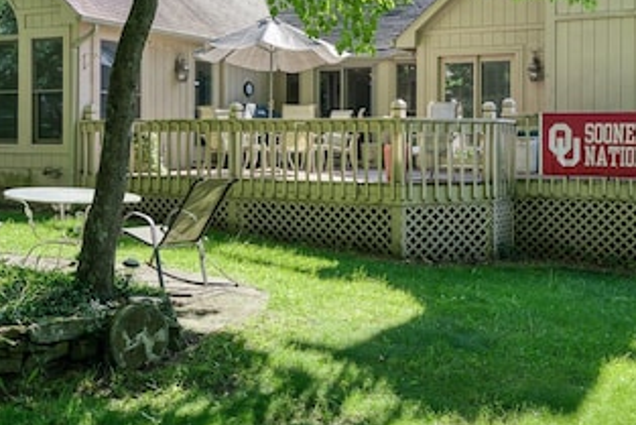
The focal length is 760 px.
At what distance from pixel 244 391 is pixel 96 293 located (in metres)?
1.45

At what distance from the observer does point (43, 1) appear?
42.3 feet

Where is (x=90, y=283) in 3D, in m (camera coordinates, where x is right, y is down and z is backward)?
(-1.52, 0.46, -5.53)

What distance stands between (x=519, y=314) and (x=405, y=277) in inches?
69.7

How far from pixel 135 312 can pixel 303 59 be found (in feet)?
27.5

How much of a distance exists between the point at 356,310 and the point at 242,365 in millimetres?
1727

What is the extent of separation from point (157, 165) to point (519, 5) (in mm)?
6218

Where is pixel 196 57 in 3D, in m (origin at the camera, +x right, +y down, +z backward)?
(-2.07, -2.68, -13.35)

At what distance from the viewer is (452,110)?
38.2 ft

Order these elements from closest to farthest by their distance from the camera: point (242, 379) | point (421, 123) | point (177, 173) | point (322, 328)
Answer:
point (242, 379) → point (322, 328) → point (421, 123) → point (177, 173)

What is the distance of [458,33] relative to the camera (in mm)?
12527

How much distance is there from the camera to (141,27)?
554 centimetres

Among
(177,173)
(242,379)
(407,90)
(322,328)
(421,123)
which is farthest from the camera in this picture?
(407,90)

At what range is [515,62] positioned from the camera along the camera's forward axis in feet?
39.9

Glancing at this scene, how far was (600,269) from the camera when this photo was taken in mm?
8931

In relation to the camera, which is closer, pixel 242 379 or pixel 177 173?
pixel 242 379

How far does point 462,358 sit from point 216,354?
1635 mm

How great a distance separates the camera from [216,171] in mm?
10847

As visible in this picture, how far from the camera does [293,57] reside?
12762 millimetres

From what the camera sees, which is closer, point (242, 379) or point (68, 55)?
point (242, 379)

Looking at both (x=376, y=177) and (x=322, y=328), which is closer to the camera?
(x=322, y=328)

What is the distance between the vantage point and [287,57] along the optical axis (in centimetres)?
1276

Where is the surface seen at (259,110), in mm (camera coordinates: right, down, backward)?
(-1177, -2101, -15818)
